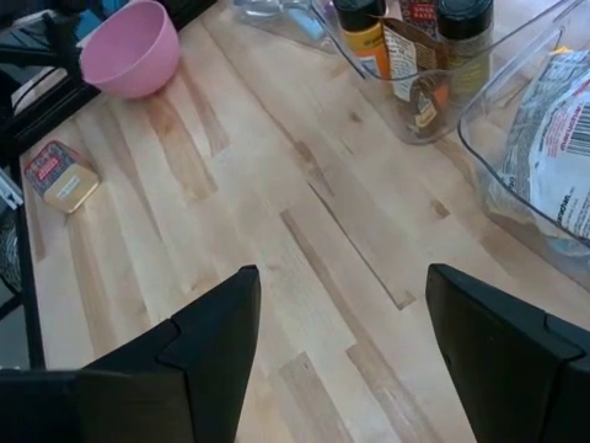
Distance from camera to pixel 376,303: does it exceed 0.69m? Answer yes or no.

No.

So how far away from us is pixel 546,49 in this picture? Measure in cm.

That's 28.4cm.

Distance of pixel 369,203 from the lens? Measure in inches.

The depth is 15.1in.

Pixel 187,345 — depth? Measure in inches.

Estimated at 2.6in.

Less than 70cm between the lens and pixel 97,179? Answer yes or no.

Yes.

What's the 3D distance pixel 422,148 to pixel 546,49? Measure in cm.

Best guess: 13.1cm.

